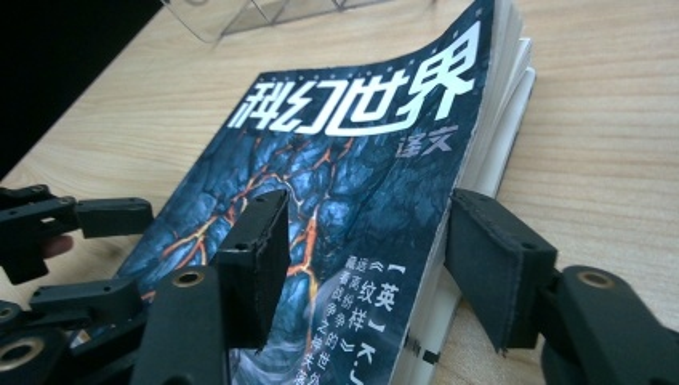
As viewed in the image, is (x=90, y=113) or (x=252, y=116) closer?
(x=252, y=116)

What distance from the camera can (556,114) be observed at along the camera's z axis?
137 mm

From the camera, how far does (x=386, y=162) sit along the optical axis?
14.5 cm

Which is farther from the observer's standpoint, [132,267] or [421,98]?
[132,267]

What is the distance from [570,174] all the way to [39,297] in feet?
0.736

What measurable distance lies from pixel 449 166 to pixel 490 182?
4.0 centimetres

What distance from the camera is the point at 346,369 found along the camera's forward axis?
10.2cm

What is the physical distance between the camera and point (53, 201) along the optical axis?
0.202 metres

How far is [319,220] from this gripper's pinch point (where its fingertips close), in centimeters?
4.0

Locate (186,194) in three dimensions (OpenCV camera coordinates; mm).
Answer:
(-93, 2, 213)

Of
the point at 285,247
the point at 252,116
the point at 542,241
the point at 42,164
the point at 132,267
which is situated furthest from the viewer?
the point at 42,164

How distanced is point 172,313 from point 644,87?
0.546ft

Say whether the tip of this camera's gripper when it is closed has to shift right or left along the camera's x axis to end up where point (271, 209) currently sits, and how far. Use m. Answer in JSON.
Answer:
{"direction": "left", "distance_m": 0.027}

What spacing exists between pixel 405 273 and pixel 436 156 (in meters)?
0.035

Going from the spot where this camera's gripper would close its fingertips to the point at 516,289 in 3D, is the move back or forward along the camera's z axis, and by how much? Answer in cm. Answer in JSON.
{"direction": "back", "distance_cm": 4.4}

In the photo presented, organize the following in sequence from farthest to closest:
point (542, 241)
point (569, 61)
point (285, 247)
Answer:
1. point (569, 61)
2. point (285, 247)
3. point (542, 241)

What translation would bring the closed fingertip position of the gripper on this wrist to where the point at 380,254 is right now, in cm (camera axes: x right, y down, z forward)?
(0.5, 1.4, 0.5)

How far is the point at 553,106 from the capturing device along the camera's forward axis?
0.139 meters

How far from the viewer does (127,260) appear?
205mm

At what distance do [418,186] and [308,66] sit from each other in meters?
0.176

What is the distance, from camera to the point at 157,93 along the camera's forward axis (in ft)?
1.190

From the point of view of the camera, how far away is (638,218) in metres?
0.106

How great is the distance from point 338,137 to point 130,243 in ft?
0.530

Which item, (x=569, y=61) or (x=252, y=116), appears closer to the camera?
(x=569, y=61)

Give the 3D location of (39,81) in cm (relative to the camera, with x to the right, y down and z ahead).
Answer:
(-50.4, -18.7, 58.1)

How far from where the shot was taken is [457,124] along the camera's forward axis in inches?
4.19

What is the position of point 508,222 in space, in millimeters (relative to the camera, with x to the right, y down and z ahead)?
(38, 7, 77)
